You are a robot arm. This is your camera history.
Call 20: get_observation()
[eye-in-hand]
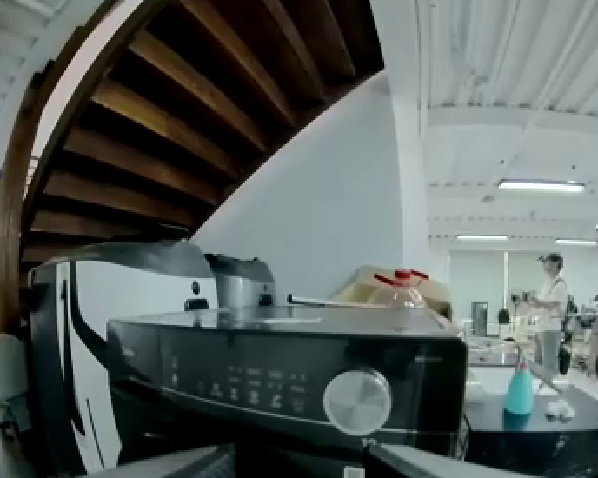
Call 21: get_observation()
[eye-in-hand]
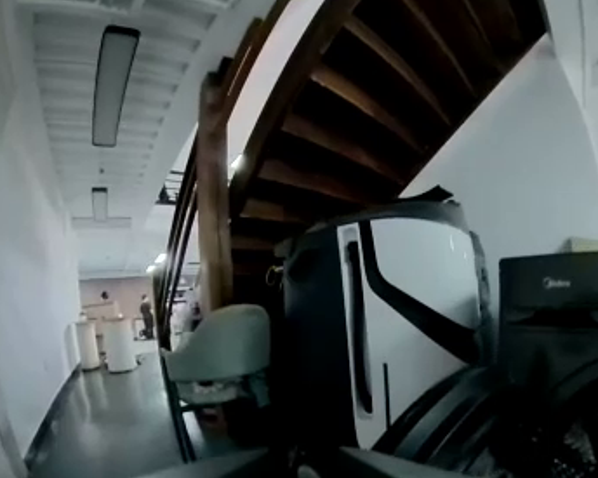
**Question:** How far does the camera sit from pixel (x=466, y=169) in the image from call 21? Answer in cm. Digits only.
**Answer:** 175

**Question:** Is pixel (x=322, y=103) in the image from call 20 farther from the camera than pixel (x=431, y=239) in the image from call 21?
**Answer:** yes

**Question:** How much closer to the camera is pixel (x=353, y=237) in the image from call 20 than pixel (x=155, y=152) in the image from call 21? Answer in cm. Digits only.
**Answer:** 107

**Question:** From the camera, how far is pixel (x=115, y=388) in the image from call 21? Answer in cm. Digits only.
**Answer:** 220

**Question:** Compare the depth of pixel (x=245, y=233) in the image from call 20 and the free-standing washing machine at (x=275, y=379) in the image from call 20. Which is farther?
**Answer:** pixel (x=245, y=233) in the image from call 20

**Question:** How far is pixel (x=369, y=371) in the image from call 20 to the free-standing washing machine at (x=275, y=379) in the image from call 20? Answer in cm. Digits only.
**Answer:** 10

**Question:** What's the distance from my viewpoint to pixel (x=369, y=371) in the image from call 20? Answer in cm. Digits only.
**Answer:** 22

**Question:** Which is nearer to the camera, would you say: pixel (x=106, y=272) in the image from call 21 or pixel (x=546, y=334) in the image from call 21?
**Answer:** pixel (x=546, y=334) in the image from call 21

